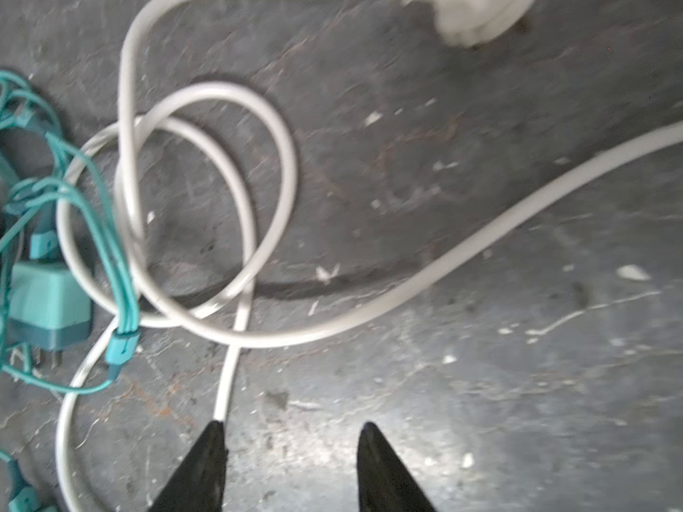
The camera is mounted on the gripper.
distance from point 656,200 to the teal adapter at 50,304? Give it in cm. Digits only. 30.0
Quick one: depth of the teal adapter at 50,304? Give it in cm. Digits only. 16.6
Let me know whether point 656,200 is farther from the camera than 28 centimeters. No
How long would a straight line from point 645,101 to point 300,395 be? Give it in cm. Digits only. 19.1
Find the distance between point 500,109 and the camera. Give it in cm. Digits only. 15.0
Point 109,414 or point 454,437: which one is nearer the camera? point 454,437
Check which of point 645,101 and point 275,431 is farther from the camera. point 275,431
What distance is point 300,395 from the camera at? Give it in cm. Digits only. 17.0
